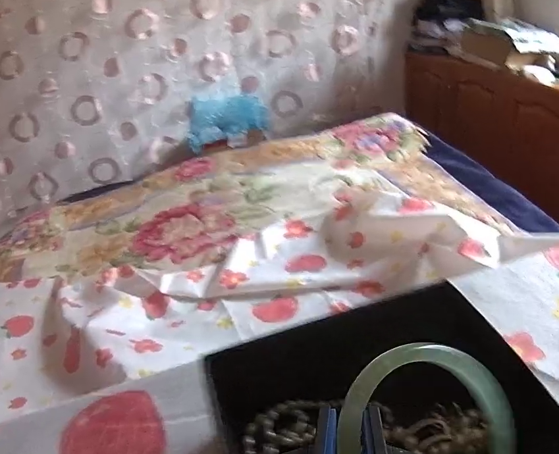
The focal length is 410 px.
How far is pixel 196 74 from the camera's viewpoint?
180.5cm

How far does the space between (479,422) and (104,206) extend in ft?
3.926

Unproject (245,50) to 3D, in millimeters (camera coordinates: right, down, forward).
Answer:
(-188, -846, 1810)

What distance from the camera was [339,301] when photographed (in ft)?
2.113

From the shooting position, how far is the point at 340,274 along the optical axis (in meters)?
0.701

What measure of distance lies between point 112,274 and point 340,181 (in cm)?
61.7

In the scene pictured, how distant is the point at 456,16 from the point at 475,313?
6.571 feet

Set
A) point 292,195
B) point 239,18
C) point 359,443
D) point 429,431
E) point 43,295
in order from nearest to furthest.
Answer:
point 359,443, point 429,431, point 43,295, point 292,195, point 239,18

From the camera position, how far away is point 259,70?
1.869 m

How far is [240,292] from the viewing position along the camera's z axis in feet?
2.315

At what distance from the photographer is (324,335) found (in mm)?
179

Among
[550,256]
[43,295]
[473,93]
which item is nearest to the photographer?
[550,256]

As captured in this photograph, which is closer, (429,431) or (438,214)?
(429,431)

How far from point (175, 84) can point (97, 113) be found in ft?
1.250

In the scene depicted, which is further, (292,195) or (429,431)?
(292,195)

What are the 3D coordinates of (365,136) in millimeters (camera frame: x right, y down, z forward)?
(265, -300, 1278)

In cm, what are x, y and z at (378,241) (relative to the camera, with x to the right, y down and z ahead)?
(18.0, 2.4, 72.5)

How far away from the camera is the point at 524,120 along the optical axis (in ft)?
4.373

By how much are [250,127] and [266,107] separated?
17.2cm

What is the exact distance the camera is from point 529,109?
1291mm

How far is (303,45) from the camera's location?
1832 mm

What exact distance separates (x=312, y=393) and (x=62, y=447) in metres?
0.161

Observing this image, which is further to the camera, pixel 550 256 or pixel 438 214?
pixel 438 214
